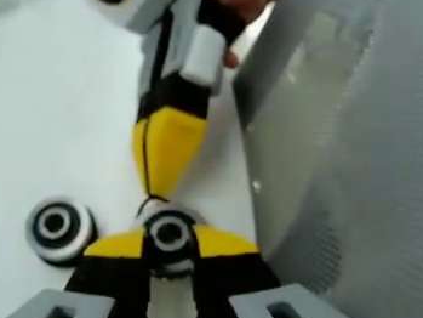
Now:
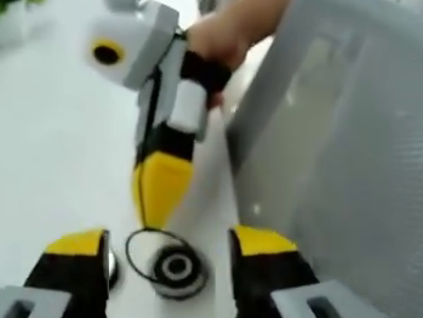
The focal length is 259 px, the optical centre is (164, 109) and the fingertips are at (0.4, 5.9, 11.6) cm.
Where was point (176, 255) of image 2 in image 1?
[168, 218]
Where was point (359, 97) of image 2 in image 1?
[390, 42]
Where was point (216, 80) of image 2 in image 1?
[233, 31]
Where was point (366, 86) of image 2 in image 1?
[398, 29]
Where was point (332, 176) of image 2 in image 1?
[359, 133]
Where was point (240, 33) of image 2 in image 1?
out of view
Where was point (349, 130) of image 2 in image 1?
[379, 80]
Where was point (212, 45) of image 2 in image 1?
out of view
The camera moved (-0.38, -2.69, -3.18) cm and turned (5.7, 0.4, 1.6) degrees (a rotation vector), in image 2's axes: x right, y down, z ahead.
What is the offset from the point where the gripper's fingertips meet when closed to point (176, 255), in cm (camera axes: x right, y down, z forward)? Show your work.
Same point in image 1: (168, 218)
Lens distortion: too large to triangulate
Estimated depth: about 15.7 cm
Right of the camera: about 0.8 cm
Down from the camera: about 10.0 cm
Offset = (right, down, depth) - fingertips = (0.8, 10.0, 15.7) - (0.4, 5.9, 11.6) = (0.4, 4.1, 4.1) cm
Is that point where the fingertips would close? no
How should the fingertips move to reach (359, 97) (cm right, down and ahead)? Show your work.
Same point in image 1: (390, 42)
Lens distortion: too large to triangulate
Estimated depth: about 15.0 cm
Right of the camera: about 14.2 cm
Down from the camera: about -0.9 cm
Offset = (right, down, depth) - fingertips = (14.2, -0.9, 15.0) - (0.4, 5.9, 11.6) = (13.8, -6.8, 3.4) cm
Is that point where the fingertips would close? no
